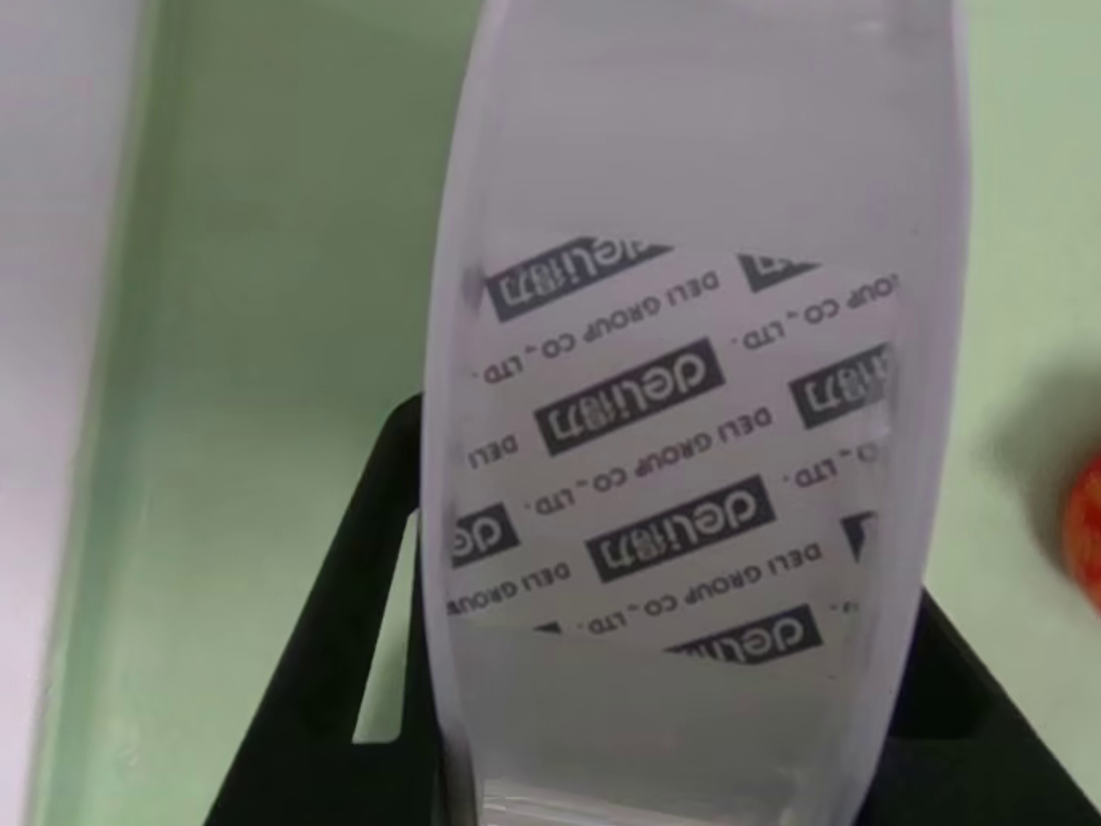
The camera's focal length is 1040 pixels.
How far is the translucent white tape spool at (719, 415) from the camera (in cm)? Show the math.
True size: about 5.5 cm
Endpoints: (427, 371), (941, 450)
Apparent size = sqrt((941 - 427)^2 + (450 - 371)^2) = 520 px
Distance = focal length * true size / apparent size = 1040 * 5.5 / 520 = 11.0 cm
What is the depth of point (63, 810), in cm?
20.0
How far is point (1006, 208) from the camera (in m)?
0.18
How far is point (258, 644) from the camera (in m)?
0.20
